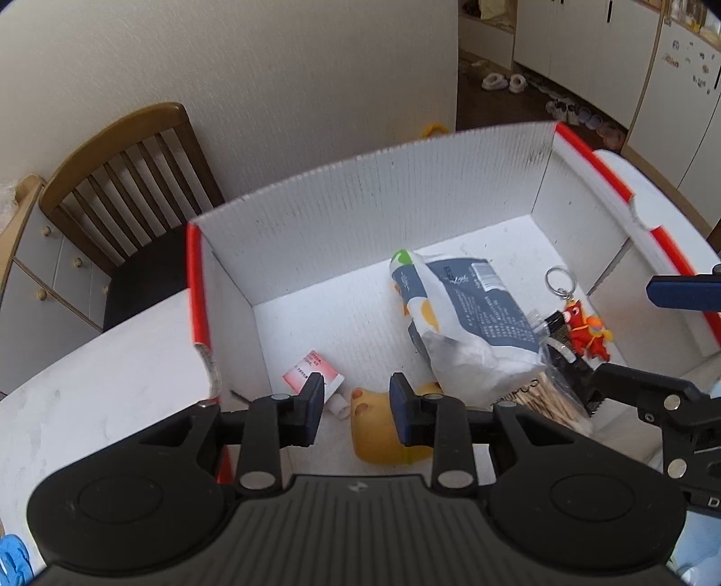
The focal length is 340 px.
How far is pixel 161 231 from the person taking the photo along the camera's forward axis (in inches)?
33.11

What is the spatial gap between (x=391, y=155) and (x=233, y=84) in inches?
29.76

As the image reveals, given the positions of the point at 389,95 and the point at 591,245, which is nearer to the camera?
the point at 591,245

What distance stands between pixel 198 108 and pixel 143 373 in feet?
2.433

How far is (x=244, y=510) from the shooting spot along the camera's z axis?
50mm

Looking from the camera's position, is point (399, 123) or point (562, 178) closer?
point (562, 178)

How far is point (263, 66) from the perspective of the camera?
689 millimetres

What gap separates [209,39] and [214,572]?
35.69 inches

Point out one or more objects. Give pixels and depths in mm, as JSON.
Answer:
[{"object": "white-and-blue bag", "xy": [469, 325], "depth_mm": 164}, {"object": "red toy keychain", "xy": [586, 334], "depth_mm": 216}, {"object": "wooden chair", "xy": [122, 180], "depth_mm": 689}, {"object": "pink-and-white tube", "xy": [314, 361], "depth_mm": 222}, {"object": "yellow soft toy", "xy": [383, 428], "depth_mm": 173}]

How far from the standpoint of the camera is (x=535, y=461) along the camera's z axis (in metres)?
0.060

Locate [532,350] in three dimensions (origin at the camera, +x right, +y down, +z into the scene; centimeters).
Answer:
(9.8, 2.8, 16.9)

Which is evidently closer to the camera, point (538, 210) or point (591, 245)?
point (591, 245)

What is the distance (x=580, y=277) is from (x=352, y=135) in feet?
3.054

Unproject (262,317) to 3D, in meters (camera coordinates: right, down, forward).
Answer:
(-0.078, 0.014, 0.273)

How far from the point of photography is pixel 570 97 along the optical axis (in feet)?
5.221

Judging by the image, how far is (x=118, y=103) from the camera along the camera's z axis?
1.849 ft

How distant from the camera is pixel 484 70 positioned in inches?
74.25

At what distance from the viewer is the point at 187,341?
10.80 inches
